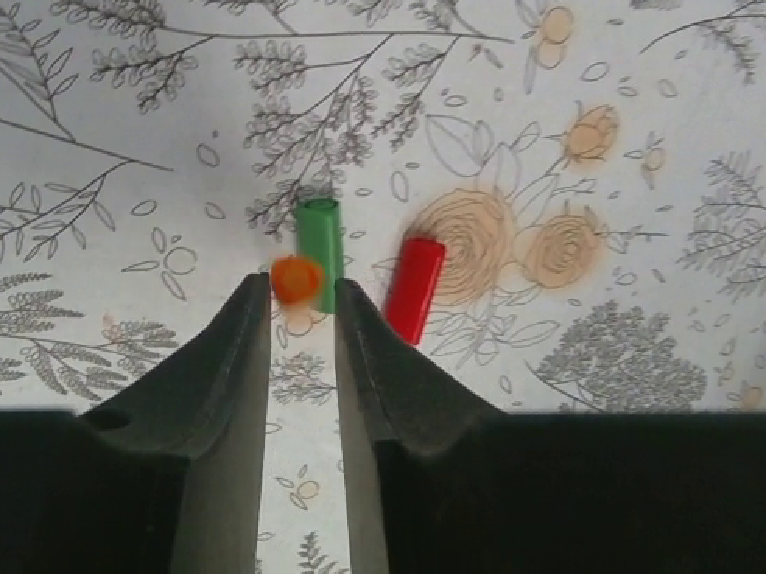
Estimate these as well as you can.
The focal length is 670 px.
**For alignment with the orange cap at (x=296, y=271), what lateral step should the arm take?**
Something like 3 mm left.

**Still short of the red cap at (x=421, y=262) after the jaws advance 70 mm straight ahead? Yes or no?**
no

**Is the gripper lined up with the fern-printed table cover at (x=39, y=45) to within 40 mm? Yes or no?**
no

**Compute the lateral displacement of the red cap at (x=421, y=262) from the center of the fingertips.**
Just about 33 mm right.

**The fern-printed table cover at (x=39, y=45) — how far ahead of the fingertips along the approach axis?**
About 42 mm, forward only.

